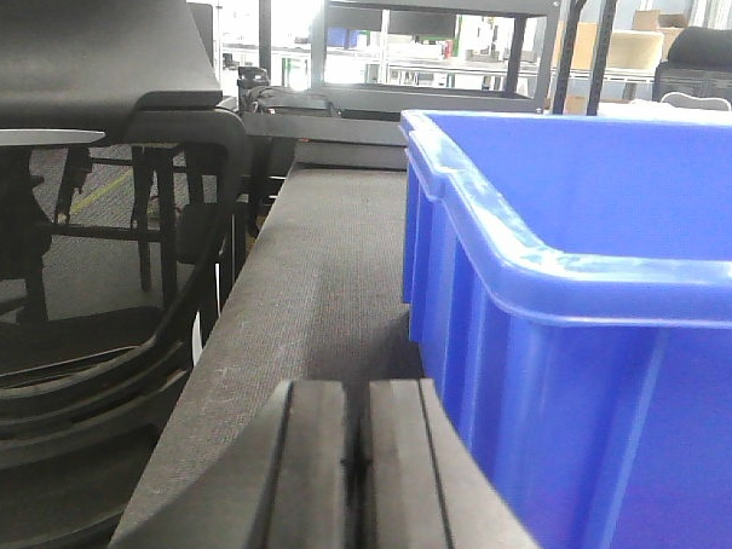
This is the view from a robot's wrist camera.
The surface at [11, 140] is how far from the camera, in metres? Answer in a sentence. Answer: Measured from the camera, the surface at [11, 140] is 0.530 metres away.
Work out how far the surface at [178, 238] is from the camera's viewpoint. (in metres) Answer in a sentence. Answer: The surface at [178, 238] has a depth from the camera of 0.751 metres.
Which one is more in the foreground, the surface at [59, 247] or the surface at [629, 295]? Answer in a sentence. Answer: Looking at the surface at [59, 247] and the surface at [629, 295], what sits nearer the lens is the surface at [629, 295].
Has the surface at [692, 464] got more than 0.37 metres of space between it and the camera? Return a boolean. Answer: false
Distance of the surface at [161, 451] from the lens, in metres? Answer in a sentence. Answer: The surface at [161, 451] is at a depth of 0.356 metres.
